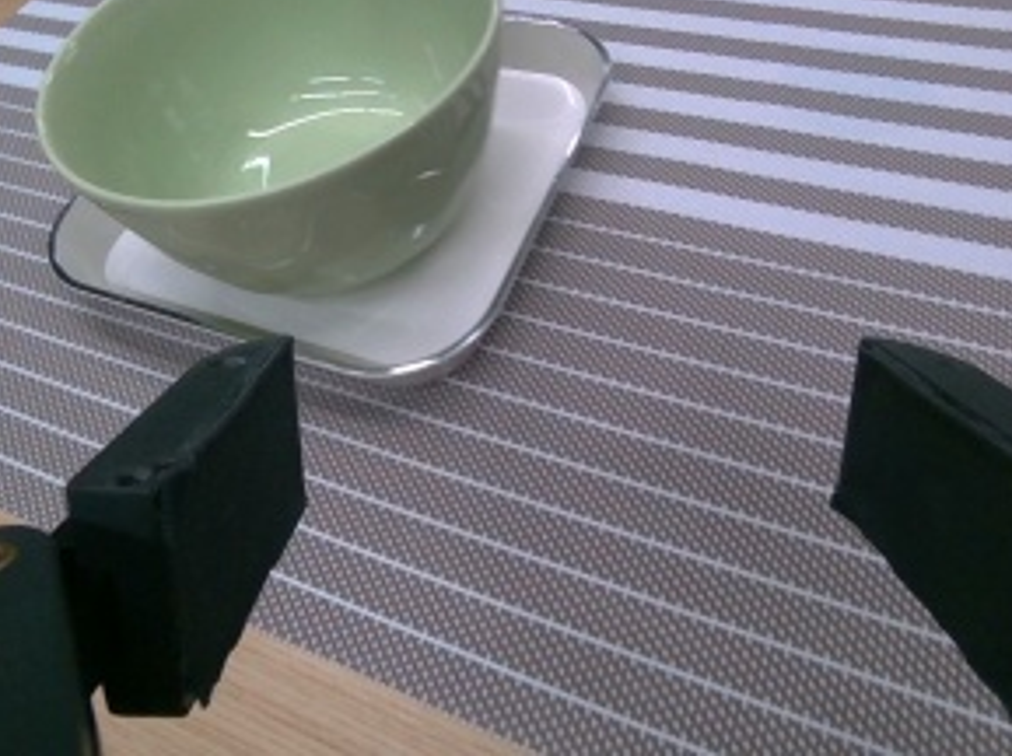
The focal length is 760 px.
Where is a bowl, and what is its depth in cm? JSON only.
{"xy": [267, 96], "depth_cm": 26.1}
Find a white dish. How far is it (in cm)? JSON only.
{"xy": [393, 330], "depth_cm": 21.8}
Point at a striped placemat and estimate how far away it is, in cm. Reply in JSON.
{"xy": [576, 561], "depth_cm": 17.7}
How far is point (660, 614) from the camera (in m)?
0.167
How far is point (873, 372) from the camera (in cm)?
8.8
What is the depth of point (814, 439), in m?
0.185
